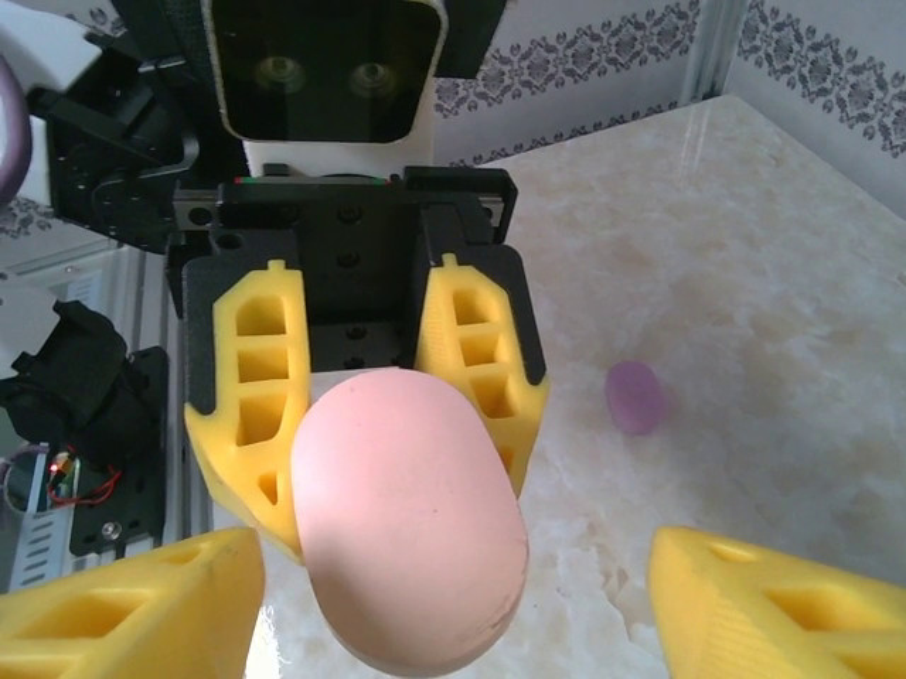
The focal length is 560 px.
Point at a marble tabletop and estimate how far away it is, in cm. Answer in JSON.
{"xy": [765, 326], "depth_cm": 49.5}
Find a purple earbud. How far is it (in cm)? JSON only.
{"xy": [634, 398], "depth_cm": 43.6}
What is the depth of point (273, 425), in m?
0.123
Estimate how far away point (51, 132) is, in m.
0.196
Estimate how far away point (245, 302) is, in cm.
12.5
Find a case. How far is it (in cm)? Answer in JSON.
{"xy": [408, 524], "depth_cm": 9.9}
